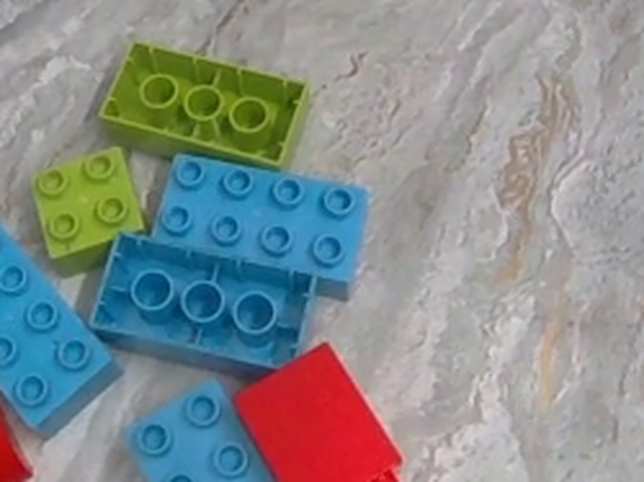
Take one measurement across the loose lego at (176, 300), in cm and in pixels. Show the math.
Real size ≈ 6.5 cm
Edge pixels: (98, 281), (303, 333)
Size in the image = √((303 − 98)² + (333 − 281)²) = 211 px
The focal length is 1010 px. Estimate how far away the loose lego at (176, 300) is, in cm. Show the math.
Distance from the camera = focal length × real size / size in the image = 1010 × 6.5 / 211 = 31.1 cm
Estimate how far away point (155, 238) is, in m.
0.318
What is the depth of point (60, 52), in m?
0.379
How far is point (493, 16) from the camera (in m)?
0.363
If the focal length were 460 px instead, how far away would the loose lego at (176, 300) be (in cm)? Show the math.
Distance from the camera = focal length × real size / size in the image = 460 × 6.5 / 211 = 14.2 cm
